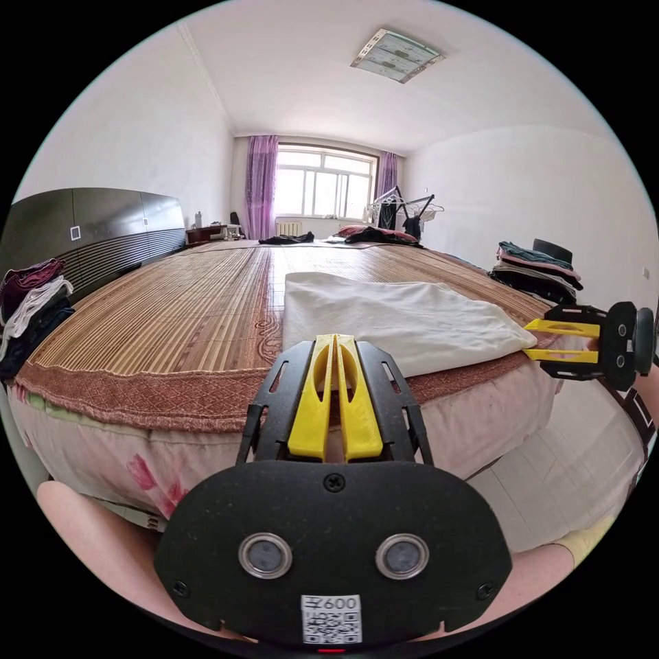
Which object lies further away from the lens, the spot at [246, 259] or the spot at [280, 340]? -> Looks like the spot at [246, 259].
quick check: the spot at [177, 213] or the spot at [235, 362] closer to cam? -> the spot at [235, 362]
Say whether the spot at [442, 359] sits closer to the lens than the spot at [188, 425] does. True or false? -> False.
